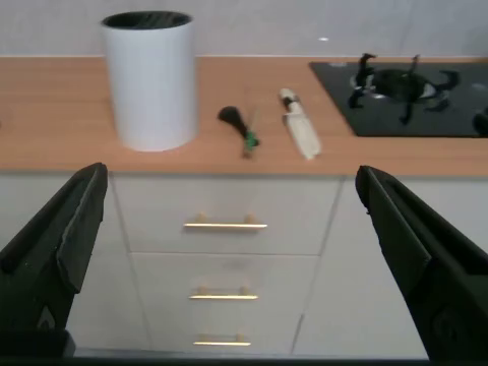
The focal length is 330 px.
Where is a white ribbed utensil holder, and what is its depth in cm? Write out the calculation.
Location: (150, 77)
Edge pixels: (109, 84), (195, 77)
Apparent span = √((195 − 109)² + (84 − 77)²) = 86 px
True span ≈ 13.2 cm
Distance = focal length × true span / apparent span = 330 × 13.2 / 86 = 50.7 cm
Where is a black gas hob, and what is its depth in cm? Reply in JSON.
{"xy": [425, 92], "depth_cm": 71.8}
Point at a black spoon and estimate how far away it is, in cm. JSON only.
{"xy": [234, 118], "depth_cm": 60.9}
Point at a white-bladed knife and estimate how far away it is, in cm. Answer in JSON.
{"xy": [299, 123], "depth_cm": 60.2}
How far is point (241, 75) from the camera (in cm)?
82.8
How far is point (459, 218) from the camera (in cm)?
58.2
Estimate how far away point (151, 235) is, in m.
0.641
